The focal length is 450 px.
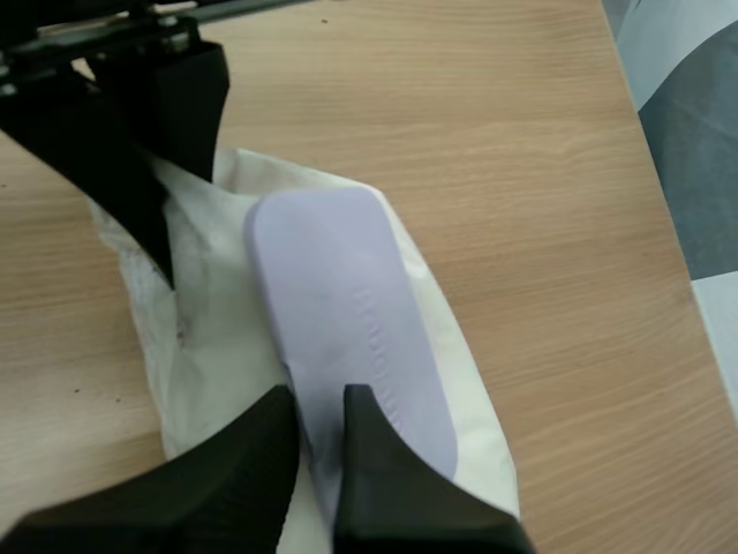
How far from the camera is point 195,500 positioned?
0.194 feet

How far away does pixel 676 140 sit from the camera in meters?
0.323

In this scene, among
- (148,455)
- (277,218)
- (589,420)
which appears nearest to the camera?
(277,218)

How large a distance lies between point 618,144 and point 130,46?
323 mm

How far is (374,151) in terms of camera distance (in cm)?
25.0

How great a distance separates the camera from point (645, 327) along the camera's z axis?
0.293m

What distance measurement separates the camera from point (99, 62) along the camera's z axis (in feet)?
0.360

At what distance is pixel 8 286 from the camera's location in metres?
0.178

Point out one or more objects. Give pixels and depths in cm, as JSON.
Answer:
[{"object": "table", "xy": [484, 115], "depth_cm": 28.3}]

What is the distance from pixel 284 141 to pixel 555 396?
0.207m

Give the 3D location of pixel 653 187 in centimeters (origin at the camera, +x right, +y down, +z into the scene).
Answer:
(20.6, -6.9, 32.4)

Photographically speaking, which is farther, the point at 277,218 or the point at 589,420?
the point at 589,420

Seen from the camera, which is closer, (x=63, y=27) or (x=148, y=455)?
(x=63, y=27)

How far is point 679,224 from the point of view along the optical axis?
32.3cm

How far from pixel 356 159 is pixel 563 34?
0.668 feet

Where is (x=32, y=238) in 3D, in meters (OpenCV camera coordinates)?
(-0.141, -0.018, 0.185)

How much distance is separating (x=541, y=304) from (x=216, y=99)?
8.47 inches

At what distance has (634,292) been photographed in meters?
0.297
